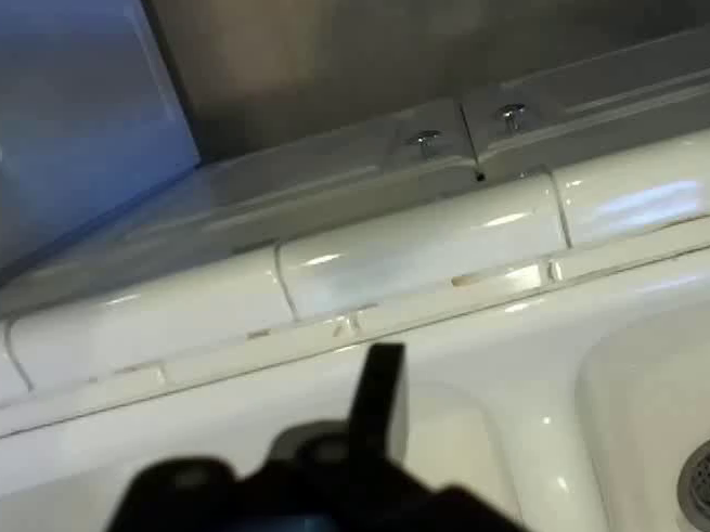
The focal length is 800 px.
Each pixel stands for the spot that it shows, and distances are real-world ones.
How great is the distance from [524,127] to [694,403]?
283 millimetres

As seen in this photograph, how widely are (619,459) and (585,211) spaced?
33.9 cm

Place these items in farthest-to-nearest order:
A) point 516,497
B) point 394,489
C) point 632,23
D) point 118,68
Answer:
point 632,23 > point 118,68 > point 516,497 > point 394,489

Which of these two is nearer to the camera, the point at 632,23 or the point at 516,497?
the point at 516,497

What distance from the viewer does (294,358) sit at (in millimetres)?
463

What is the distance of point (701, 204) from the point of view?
411mm

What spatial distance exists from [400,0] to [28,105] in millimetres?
617

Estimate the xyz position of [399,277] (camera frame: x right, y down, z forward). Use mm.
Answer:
(25, 7, 442)

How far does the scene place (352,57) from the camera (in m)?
1.287

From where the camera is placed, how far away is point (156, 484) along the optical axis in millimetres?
111

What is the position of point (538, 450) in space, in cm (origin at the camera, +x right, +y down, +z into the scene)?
(11.5, 11.7, 48.9)

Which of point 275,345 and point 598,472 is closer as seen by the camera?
point 275,345

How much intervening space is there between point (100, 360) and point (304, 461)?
0.383 m

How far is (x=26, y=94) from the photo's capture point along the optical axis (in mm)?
838

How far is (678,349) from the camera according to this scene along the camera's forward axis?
63.7cm

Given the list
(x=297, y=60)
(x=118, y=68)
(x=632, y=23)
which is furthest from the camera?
(x=297, y=60)

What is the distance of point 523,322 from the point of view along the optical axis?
1.447 ft

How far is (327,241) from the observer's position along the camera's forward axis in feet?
1.470

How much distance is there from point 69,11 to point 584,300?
2.592ft

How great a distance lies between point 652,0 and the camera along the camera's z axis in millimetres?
1188

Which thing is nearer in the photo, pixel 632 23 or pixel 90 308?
pixel 90 308

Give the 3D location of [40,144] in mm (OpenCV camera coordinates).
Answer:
(-305, -119, 844)

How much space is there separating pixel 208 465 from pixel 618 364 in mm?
584
